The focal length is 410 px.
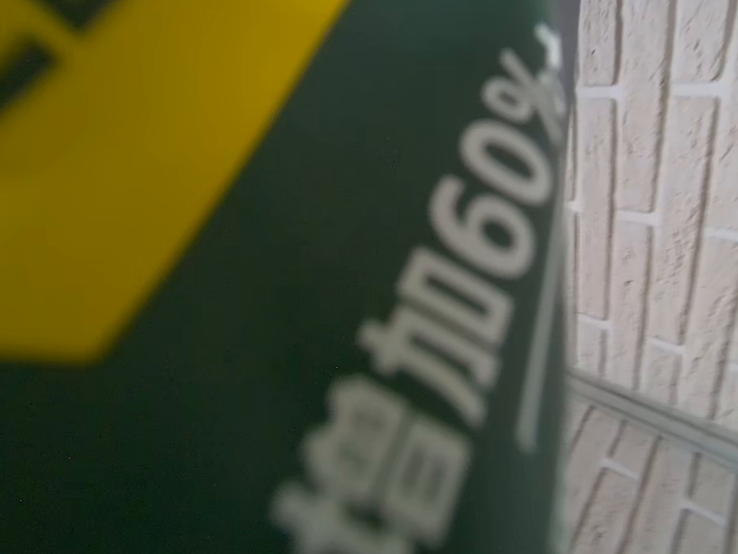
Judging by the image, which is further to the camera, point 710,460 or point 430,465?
point 710,460

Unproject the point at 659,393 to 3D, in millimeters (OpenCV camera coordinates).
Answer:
(402, 149, 541)

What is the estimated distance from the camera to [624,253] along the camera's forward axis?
0.490m

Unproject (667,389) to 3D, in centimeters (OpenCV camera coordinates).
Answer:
(40.5, 14.1, 52.8)

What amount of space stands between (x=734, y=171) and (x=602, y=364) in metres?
0.317

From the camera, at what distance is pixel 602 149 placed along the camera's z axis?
1.479 ft

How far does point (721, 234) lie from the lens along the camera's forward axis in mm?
398

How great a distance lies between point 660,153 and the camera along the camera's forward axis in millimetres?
406

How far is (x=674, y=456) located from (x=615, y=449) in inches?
2.65

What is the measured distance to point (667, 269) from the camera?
0.457 meters

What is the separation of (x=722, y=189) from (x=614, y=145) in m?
0.116

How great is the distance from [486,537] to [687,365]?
600 millimetres

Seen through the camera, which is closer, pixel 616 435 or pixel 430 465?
pixel 430 465

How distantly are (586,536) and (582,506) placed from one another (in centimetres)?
2.8

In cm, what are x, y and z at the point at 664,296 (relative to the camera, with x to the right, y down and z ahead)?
(36.8, 2.3, 47.5)

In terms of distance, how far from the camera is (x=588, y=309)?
56.8 centimetres

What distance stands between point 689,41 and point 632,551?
47.1 centimetres

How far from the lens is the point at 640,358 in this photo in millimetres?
539

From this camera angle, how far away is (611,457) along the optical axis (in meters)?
0.482

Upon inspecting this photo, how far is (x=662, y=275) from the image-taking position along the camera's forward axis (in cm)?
46.5
